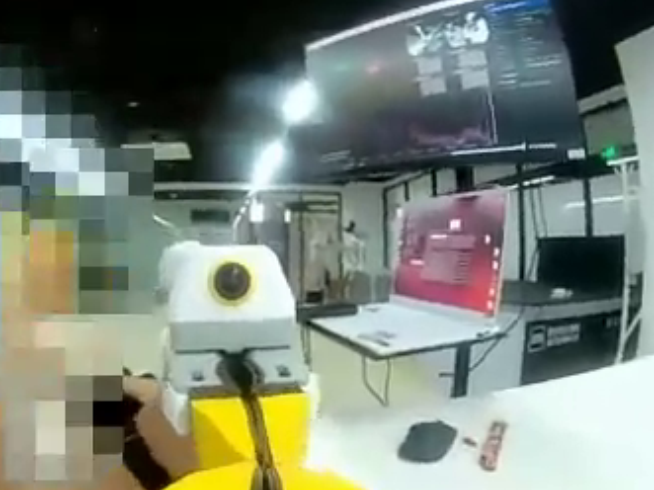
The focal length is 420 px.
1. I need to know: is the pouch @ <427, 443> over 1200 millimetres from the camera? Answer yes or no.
No.
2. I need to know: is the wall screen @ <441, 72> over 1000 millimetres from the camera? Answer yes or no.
No.
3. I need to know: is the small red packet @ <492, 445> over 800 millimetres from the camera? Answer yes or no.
No.
